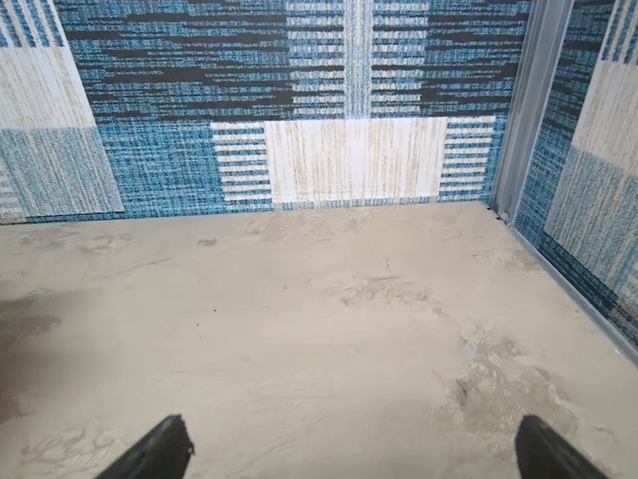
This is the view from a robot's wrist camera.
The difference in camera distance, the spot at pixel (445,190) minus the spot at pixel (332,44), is 8 cm.
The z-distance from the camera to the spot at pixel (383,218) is 44 cm.
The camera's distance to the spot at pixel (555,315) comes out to 28 cm.
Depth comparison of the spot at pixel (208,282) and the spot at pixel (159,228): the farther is the spot at pixel (159,228).
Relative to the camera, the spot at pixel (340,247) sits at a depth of 39 cm.
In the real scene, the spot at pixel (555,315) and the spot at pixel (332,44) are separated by 38 cm, point to point.
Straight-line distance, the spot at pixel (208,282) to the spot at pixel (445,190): 36 cm.
